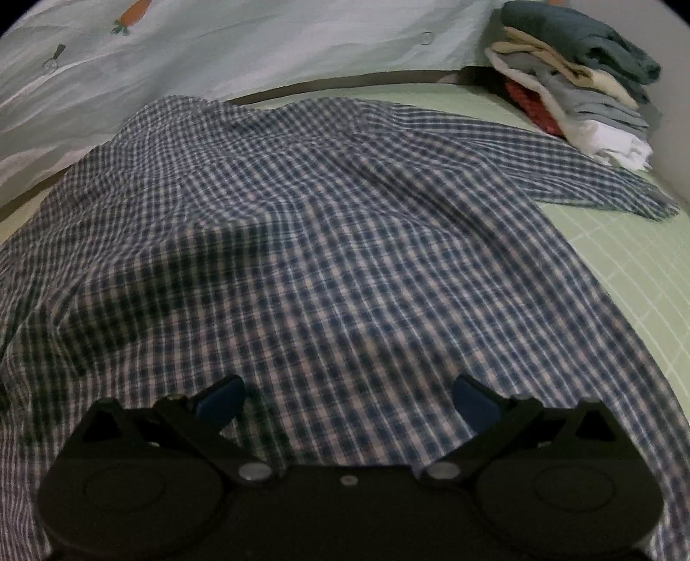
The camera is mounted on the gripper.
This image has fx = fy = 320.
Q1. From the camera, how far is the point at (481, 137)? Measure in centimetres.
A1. It's roughly 30.8 cm from the lens.

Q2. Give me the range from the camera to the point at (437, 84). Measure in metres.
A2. About 0.500 m.

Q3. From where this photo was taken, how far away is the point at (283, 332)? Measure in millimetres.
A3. The depth is 174 mm.

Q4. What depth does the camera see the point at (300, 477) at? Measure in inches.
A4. Somewhere near 2.1 in.

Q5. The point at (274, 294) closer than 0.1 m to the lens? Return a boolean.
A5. false

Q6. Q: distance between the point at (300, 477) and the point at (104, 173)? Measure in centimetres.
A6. Close to 38.6 cm.

